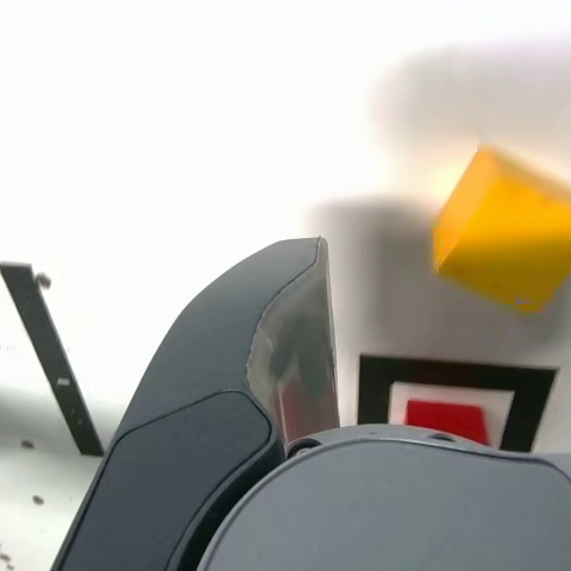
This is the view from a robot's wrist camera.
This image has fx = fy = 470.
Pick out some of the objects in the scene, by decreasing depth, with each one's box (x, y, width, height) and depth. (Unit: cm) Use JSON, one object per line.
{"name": "red block", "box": [404, 400, 85, 45], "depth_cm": 24.6}
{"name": "black square frame", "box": [357, 354, 201, 98], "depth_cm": 23.3}

